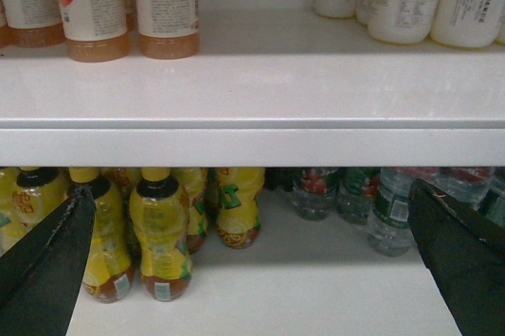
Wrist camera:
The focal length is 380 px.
The gap between the jaw tips and the yellow-wrapped drinks is about 0.329 meters.
